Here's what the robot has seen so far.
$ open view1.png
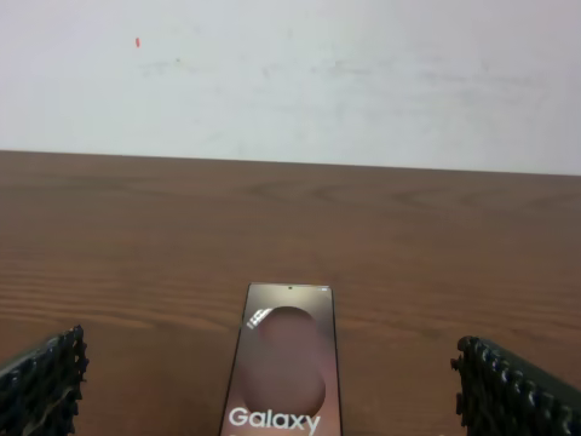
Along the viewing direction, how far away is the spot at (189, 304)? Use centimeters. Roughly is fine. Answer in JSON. {"result_cm": 34}
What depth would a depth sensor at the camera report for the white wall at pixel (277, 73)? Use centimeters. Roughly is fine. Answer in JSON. {"result_cm": 56}
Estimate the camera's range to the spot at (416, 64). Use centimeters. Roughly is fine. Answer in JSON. {"result_cm": 56}
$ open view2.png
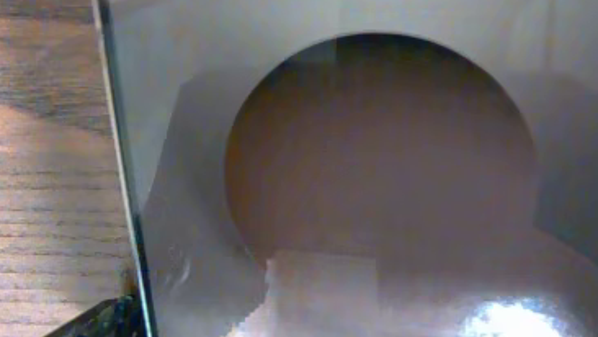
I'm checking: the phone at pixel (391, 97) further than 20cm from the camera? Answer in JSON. {"result": false}
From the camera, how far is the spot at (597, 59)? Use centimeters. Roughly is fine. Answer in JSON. {"result_cm": 7}
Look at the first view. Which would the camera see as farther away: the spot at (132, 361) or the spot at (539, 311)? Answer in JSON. {"result": "spot at (539, 311)"}
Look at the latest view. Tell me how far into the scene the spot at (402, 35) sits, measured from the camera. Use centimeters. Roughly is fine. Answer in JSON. {"result_cm": 7}
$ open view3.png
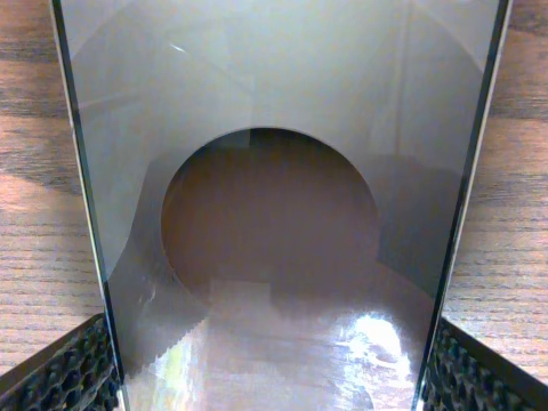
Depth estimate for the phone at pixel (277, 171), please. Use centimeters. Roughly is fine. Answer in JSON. {"result_cm": 8}
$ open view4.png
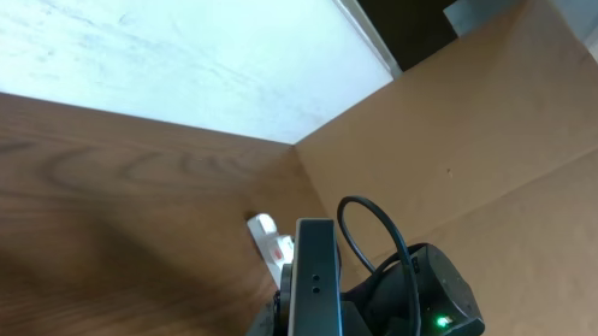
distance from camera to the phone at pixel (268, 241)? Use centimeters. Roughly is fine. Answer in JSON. {"result_cm": 75}
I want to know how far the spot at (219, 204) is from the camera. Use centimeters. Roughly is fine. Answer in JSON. {"result_cm": 73}
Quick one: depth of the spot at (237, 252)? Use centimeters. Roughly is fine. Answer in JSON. {"result_cm": 69}
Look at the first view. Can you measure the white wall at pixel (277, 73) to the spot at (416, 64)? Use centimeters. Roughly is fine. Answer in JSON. {"result_cm": 20}
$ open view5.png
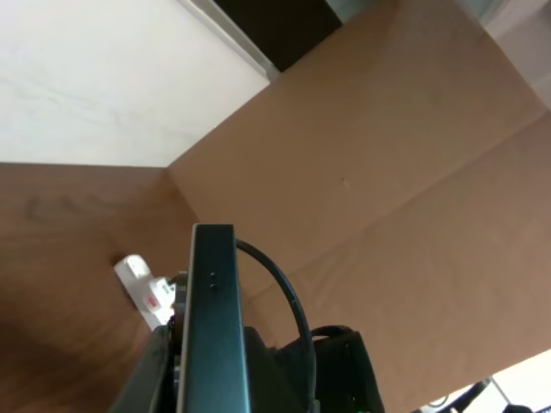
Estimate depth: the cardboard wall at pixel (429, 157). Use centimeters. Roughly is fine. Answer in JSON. {"result_cm": 97}
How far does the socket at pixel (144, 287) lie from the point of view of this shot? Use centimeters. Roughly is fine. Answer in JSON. {"result_cm": 69}
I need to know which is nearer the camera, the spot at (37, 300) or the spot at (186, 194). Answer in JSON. {"result": "spot at (37, 300)"}
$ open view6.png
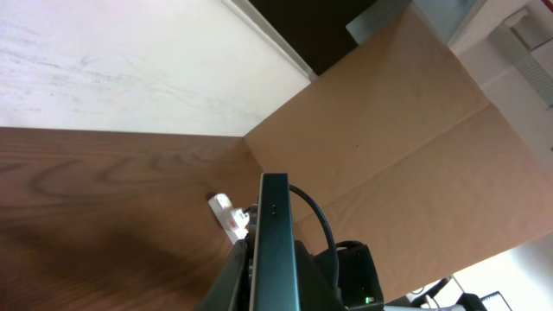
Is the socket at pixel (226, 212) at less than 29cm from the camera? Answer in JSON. {"result": false}
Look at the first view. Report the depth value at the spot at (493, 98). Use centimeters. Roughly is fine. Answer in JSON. {"result_cm": 58}
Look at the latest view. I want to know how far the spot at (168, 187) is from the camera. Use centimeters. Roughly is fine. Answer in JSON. {"result_cm": 64}
